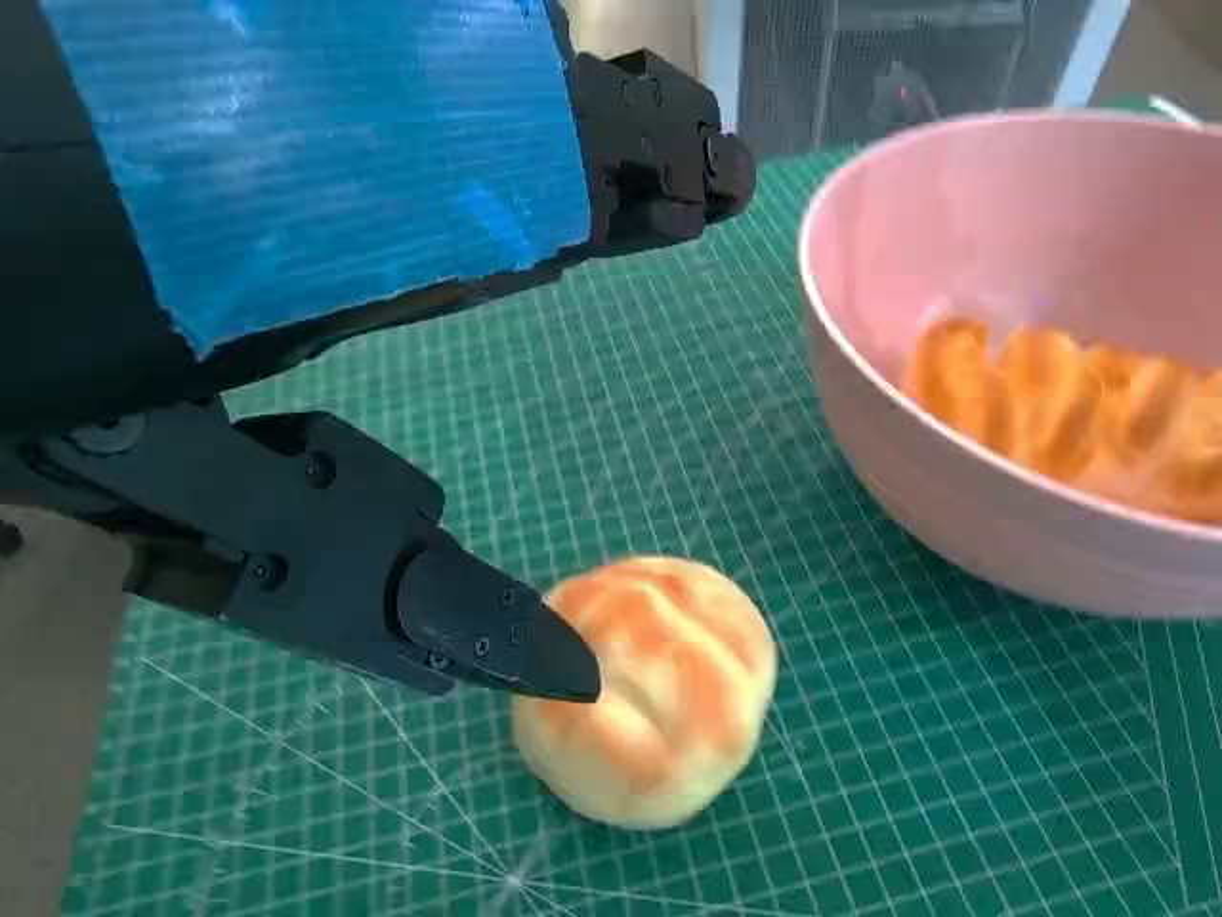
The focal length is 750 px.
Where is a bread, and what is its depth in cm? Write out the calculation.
Position in the image: (680, 640)
Edge pixels: (601, 820), (689, 563)
Apparent size = √((689 - 601)² + (820 - 563)²) = 272 px
Actual size ≈ 7.6 cm
Distance from the camera = focal length · actual size / apparent size = 750 · 7.6 / 272 = 21.0 cm
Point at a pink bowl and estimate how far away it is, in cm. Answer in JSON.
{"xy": [1075, 220], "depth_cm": 28.3}
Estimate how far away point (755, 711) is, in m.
0.205
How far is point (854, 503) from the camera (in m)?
0.284
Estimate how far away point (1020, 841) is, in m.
0.206
